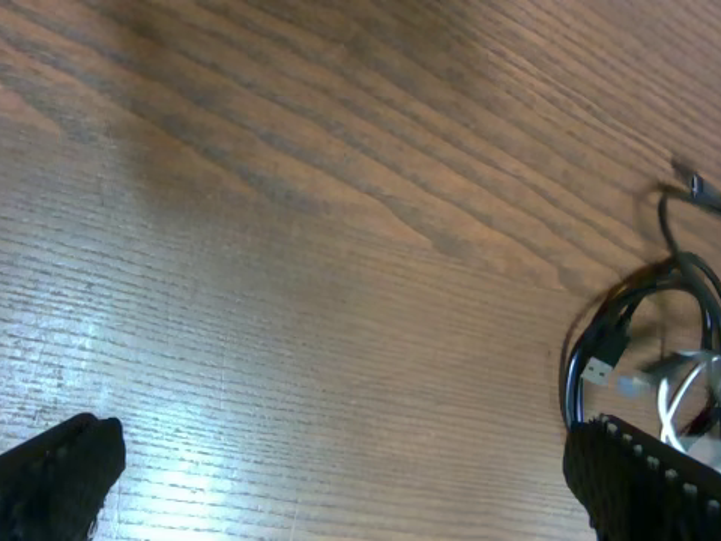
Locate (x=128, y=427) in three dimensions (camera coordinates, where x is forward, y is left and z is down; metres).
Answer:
(0.206, 0.100, 0.068)

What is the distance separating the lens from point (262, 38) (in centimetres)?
19.0

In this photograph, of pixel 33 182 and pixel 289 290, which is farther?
pixel 289 290

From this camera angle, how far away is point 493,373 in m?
0.268

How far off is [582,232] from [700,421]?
0.187 m

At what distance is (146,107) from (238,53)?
1.61 inches

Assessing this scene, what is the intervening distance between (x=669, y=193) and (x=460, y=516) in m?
0.222

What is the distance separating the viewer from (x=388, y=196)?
0.734 ft

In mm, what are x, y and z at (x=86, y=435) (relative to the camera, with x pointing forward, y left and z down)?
(86, 49, 30)

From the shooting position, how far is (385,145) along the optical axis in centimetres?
21.8

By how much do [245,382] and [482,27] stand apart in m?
0.193

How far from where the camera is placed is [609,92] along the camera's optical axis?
0.829 feet

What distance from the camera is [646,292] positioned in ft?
0.957

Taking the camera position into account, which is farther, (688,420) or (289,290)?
(688,420)

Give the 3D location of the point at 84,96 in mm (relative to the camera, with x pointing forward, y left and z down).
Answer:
(174, 101, -63)

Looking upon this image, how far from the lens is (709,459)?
1.164 ft

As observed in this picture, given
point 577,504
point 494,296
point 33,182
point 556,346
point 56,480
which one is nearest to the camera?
point 56,480

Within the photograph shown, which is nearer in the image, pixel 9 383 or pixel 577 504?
pixel 9 383

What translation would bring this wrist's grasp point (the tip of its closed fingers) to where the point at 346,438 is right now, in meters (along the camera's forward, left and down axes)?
(0.150, 0.004, 0.050)

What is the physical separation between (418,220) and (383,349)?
6.5 cm

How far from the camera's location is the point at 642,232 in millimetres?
283

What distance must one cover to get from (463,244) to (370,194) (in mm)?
56

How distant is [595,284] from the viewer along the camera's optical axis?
0.917 ft

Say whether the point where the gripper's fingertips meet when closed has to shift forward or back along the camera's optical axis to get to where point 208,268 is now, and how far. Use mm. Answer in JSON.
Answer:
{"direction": "forward", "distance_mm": 108}

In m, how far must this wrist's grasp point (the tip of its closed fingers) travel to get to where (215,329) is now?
0.130

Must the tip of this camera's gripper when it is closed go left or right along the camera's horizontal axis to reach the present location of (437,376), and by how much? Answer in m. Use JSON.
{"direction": "right", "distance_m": 0.044}

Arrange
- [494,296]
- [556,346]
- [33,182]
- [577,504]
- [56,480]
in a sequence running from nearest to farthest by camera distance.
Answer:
1. [56,480]
2. [33,182]
3. [494,296]
4. [556,346]
5. [577,504]
